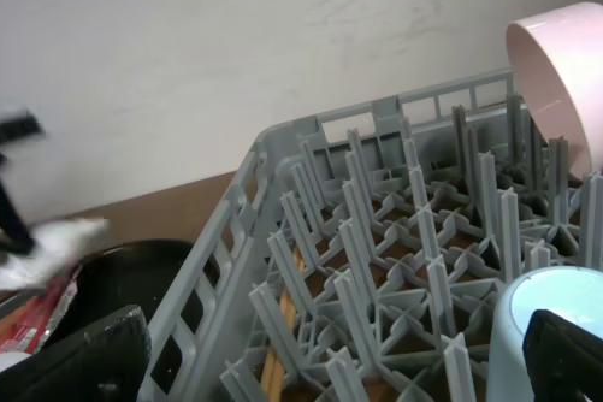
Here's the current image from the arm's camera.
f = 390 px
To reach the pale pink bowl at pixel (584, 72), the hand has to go right.
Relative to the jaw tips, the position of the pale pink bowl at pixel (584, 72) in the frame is higher.
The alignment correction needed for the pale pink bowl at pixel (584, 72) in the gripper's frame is 0.143 m to the right and 0.037 m up.
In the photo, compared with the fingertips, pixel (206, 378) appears lower.
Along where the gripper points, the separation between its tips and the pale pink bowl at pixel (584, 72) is 0.156 m.
